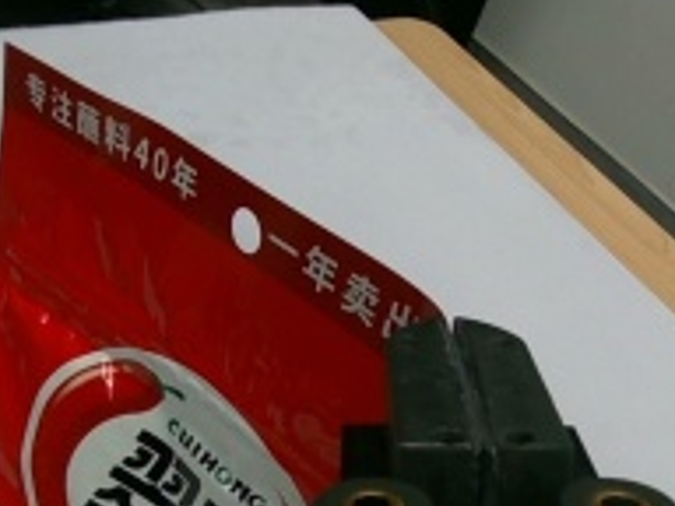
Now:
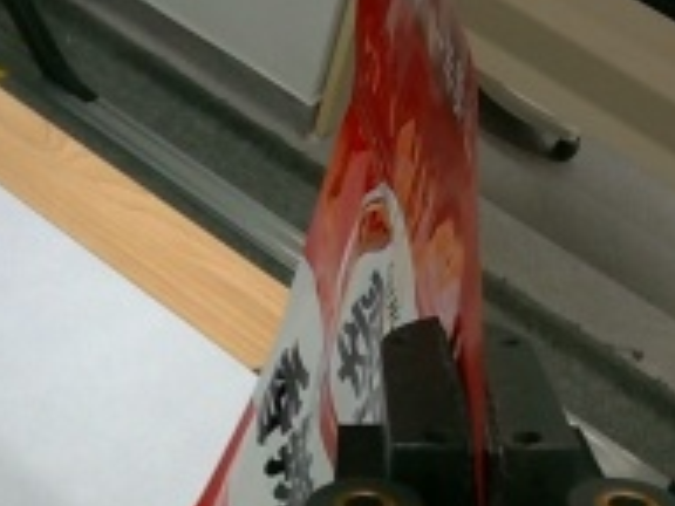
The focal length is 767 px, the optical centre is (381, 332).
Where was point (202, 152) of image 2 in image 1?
hidden
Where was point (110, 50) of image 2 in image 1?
hidden
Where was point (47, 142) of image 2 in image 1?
[667, 251]
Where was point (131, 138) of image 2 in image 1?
hidden
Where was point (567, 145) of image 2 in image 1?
out of view
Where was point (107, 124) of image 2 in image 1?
hidden
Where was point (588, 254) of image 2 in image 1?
out of view
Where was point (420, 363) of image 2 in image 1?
on the gripper
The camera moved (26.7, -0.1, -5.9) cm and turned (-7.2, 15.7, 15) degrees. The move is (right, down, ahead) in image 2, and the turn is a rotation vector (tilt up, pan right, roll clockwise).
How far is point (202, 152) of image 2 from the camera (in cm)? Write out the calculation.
Same point in image 1: hidden, so can't triangulate
Estimated depth ≈ 154.3 cm
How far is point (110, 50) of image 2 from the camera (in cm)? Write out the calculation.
Same point in image 1: hidden, so can't triangulate
Estimated depth ≈ 167.2 cm
